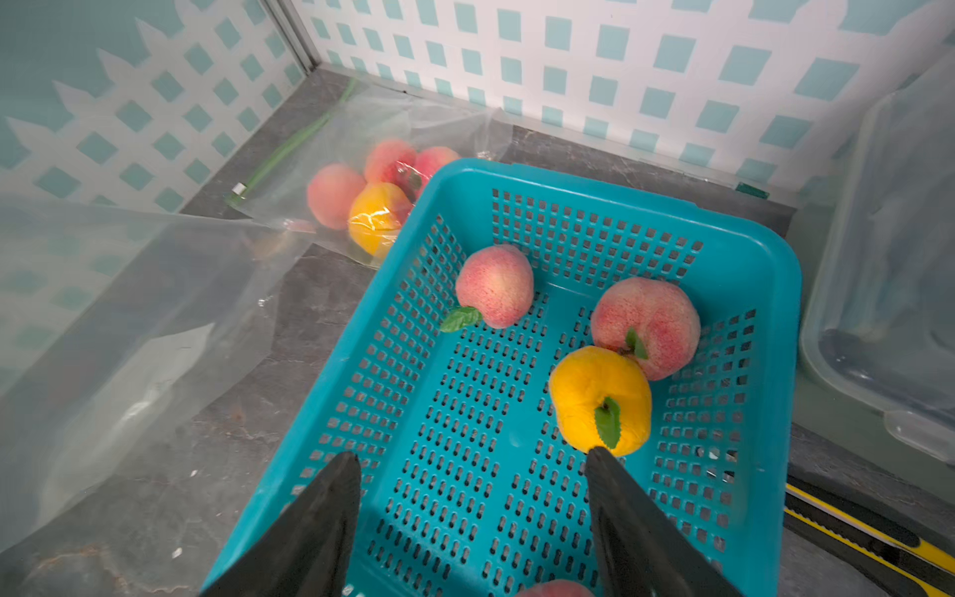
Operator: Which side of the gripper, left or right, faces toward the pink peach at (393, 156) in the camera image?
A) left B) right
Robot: A) left
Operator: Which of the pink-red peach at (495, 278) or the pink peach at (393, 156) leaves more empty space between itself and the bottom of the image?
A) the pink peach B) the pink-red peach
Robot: A) the pink peach
